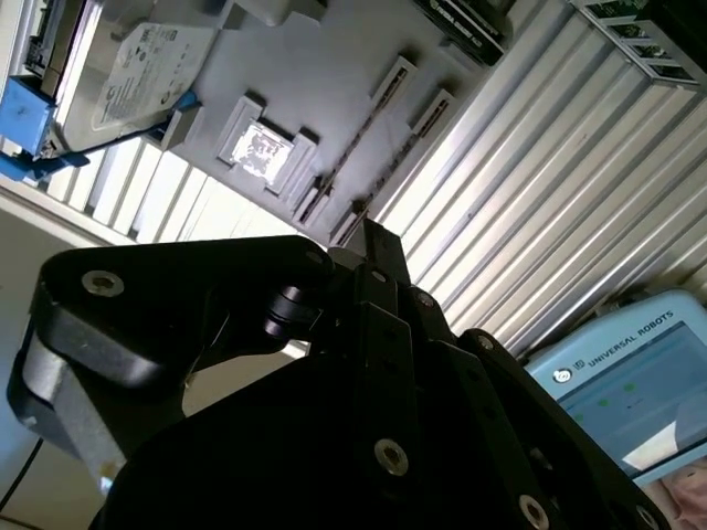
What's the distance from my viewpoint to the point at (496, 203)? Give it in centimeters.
36.2 cm
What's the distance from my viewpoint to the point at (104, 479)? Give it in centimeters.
6.5 cm
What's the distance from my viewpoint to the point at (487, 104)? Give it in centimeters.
32.6 cm
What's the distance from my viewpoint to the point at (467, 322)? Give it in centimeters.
41.8 cm
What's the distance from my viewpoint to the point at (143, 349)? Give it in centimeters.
6.9 cm
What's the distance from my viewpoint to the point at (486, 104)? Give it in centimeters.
32.6 cm
